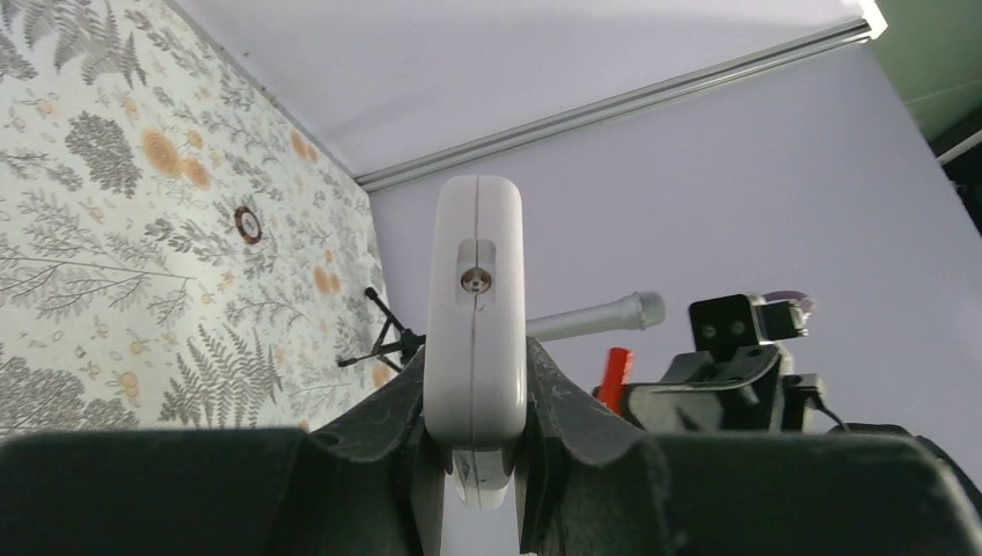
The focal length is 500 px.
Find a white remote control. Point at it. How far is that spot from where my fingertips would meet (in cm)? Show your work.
Where the fingertips would meet: at (485, 346), depth ≈ 14.9 cm
White remote control: at (475, 321), depth ≈ 8.7 cm
Ahead = object depth − fingertip depth = 8.7 − 14.9 = -6.2 cm
Right of the fingertips ≈ -0.1 cm
Down from the fingertips ≈ -1.2 cm
Straight-line distance = √(ahead² + right² + down²) = √((-6.2)² + (-0.1)² + (-1.2)²) = 6.3 cm
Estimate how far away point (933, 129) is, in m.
1.91
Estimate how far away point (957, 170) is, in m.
2.02
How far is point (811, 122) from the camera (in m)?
0.85
